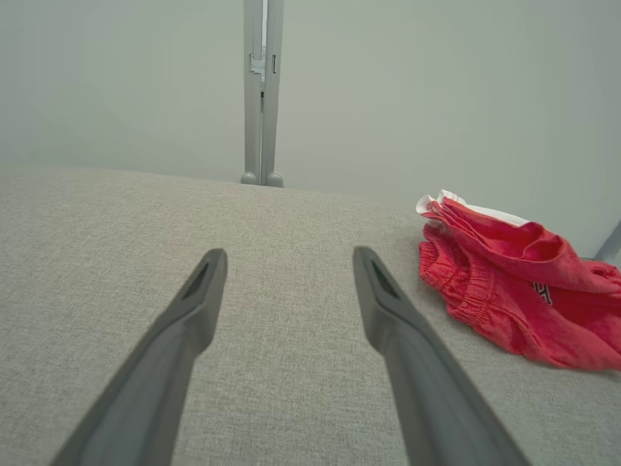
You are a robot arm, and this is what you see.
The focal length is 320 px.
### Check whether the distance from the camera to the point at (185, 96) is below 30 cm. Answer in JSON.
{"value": false}

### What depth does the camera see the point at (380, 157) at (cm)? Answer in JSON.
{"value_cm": 72.2}

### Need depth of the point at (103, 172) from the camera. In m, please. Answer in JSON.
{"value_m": 0.411}

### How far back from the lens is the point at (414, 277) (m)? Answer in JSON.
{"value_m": 0.300}

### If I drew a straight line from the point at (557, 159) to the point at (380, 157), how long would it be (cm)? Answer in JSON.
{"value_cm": 36.0}

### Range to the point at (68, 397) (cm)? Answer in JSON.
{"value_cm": 16.3}

